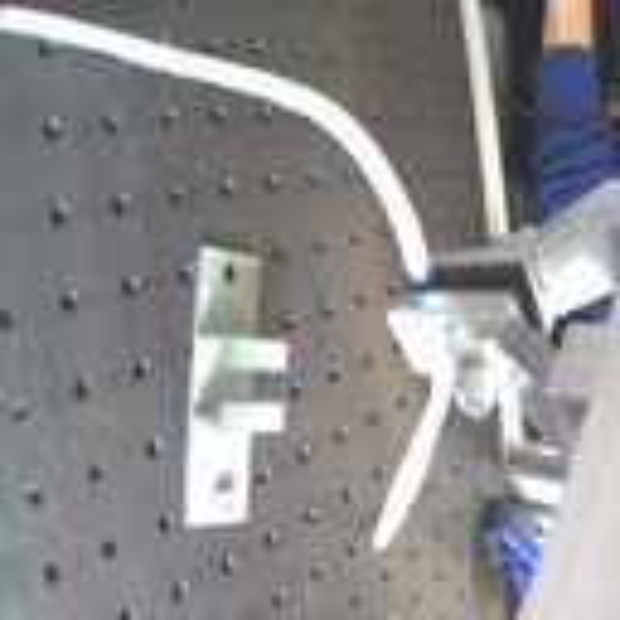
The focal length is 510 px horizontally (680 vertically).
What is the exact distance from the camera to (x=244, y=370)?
0.720 feet

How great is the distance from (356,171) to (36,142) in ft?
0.530

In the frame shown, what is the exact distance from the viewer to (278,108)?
23.6 centimetres

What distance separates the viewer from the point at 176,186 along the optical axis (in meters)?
0.204

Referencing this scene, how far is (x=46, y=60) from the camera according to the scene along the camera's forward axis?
169 millimetres

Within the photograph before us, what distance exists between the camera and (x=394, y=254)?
286mm

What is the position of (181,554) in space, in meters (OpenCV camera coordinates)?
(-0.053, 0.078, 0.202)

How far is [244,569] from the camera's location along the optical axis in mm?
221

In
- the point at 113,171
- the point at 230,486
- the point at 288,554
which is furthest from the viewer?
the point at 288,554

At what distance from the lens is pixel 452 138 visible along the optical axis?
326 mm

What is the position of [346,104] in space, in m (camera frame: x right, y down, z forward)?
(0.022, -0.083, 0.264)

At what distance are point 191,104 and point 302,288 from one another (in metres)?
0.084

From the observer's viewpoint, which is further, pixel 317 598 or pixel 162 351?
pixel 317 598

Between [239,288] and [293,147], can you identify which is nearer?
[239,288]

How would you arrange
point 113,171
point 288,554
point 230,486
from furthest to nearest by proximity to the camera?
point 288,554, point 230,486, point 113,171

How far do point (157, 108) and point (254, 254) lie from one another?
2.55 inches

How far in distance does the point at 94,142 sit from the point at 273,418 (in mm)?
108

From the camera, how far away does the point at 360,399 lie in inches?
10.54

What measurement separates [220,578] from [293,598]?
44 millimetres

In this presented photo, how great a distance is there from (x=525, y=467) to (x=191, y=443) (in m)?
0.273

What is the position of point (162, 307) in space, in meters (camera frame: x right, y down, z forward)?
(-0.058, 0.000, 0.199)

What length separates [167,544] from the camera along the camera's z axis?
198mm
